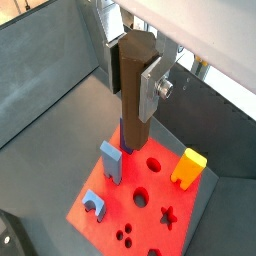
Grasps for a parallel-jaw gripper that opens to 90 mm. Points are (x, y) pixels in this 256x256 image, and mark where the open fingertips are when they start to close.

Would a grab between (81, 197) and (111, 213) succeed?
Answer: Yes

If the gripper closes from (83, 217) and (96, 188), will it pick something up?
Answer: Yes

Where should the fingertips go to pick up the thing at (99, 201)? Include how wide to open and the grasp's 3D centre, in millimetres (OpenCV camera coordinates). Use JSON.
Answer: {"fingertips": [[90, 216], [101, 194]], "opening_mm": 38, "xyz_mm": [-60, 121, 324]}

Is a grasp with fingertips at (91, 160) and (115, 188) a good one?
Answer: No

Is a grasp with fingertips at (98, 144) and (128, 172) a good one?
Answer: Yes

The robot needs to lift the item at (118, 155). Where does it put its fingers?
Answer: [[105, 179], [118, 143]]

